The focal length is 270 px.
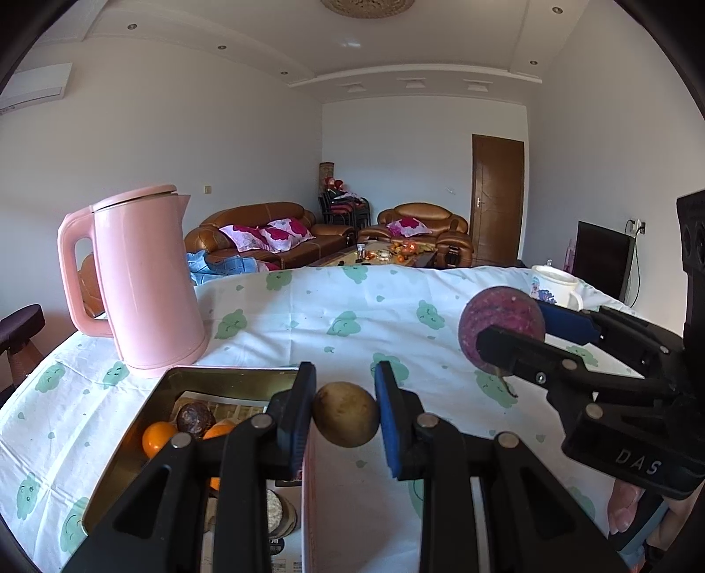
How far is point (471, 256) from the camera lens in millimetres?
3103

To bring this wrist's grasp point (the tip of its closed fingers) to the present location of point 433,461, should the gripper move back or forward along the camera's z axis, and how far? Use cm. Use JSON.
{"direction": "back", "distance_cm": 7.0}

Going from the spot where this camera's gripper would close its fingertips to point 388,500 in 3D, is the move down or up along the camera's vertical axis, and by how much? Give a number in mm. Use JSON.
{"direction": "down", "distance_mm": 110}

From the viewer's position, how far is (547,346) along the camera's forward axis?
89mm

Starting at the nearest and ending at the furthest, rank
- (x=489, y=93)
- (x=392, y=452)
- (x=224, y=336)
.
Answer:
(x=392, y=452), (x=224, y=336), (x=489, y=93)

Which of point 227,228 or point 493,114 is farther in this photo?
point 493,114

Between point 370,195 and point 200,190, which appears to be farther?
point 370,195

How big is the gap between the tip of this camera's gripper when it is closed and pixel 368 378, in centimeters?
17.4

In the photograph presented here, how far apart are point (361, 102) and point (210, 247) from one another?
362.7cm

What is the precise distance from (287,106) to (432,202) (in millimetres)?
2745

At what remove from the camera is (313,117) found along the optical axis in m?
3.817

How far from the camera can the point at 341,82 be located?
120.98 inches

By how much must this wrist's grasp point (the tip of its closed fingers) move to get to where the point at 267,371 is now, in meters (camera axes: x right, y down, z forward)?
(-0.072, 0.030, 0.108)

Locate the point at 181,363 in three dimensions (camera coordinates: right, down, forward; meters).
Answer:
(-0.211, 0.080, 0.295)

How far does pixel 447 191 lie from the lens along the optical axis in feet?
12.418

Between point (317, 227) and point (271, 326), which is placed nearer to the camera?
point (271, 326)

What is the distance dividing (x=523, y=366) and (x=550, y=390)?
17 millimetres

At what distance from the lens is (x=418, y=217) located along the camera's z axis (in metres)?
3.653

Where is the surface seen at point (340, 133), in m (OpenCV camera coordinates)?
(-0.081, -2.941, 4.053)

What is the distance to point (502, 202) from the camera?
352.8 centimetres

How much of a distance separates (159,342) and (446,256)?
128.59 inches

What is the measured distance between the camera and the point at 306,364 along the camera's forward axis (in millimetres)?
114

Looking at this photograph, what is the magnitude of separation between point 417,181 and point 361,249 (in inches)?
103.67

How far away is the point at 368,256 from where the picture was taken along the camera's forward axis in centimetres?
209.7

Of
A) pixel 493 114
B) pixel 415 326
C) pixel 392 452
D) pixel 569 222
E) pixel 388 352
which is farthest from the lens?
pixel 493 114

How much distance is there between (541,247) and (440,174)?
75.07 inches

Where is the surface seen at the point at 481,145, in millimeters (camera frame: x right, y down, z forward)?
(2141, -2458, 3315)
